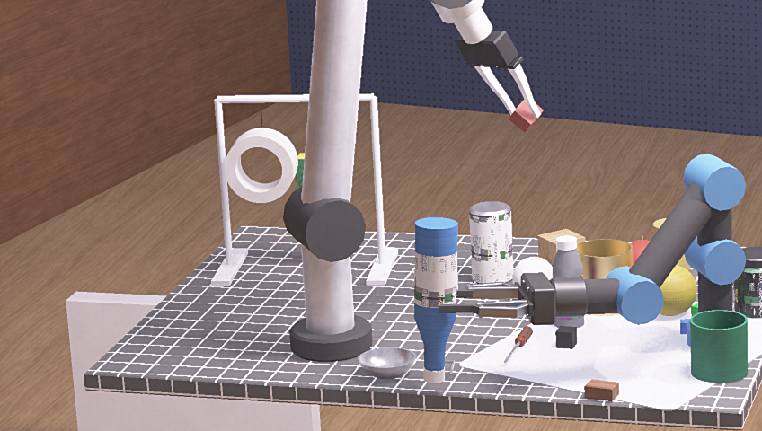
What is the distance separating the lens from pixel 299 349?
3.97 metres

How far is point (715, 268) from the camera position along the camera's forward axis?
3.86m

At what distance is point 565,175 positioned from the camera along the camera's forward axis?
724.5 cm

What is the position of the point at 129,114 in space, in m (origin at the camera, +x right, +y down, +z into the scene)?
(-0.695, -0.280, 7.400)

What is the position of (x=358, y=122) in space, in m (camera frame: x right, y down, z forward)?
(-0.067, -0.273, 7.858)

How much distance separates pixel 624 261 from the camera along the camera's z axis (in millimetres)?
4058

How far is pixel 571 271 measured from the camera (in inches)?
157.57

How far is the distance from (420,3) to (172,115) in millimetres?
842

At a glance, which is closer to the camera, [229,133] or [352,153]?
[352,153]

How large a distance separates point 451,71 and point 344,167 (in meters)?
4.03

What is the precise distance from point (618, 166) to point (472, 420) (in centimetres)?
184.1

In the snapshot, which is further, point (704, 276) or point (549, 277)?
point (549, 277)

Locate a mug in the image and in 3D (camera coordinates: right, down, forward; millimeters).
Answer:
[719, 346], at (478, 185, 3773)

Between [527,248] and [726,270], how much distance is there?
602 millimetres

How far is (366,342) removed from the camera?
13.036 feet

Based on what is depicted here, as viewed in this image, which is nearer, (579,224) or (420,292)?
(420,292)

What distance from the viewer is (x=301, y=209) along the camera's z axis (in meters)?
3.92

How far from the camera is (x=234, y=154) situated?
4.26 metres
